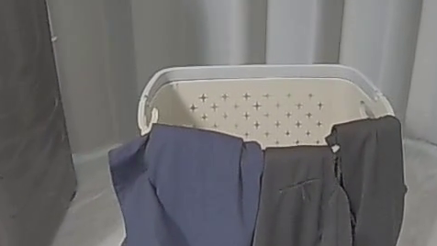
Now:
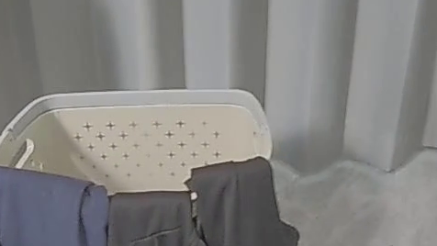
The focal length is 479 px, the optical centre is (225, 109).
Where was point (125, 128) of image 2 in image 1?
[238, 100]
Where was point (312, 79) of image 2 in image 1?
[385, 62]
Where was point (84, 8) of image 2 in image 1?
out of view
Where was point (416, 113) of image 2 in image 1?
out of view
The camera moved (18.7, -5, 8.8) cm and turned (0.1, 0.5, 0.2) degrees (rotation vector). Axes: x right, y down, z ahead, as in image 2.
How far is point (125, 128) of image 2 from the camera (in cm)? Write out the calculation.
In image 1: (238, 100)
Lens distortion: small
With the camera's turn undone = (238, 100) rotated by (-0.1, -0.5, -0.2) degrees = (234, 101)
Disparity in x = 234 - 125 = 109 px
Pixels from centre = 234 - 225 = 9 px
Depth = (focal length * move right - pixels from centre * move ahead) / disparity = (479 * 18.7 - 9 * 8.8) / 109 = (8957.3 - 79.2) / 109 = 8878.1 / 109 = 81.5 cm
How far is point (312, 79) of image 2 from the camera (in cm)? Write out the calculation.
In image 1: (385, 62)
Lens distortion: too large to triangulate
Depth ~ 105.3 cm
